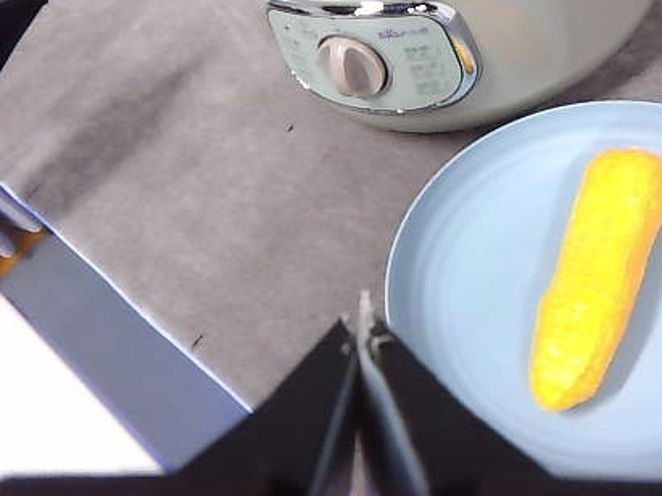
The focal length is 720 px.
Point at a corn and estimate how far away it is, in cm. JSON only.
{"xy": [625, 195], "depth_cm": 33.1}
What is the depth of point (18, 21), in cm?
43.9
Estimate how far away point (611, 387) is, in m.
0.321
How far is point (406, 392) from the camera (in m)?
0.099
